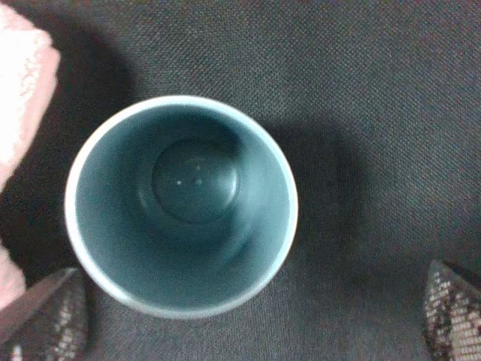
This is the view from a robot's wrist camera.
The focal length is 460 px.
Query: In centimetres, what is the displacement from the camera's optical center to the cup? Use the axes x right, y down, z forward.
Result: (-3.3, 0.7, 24.6)
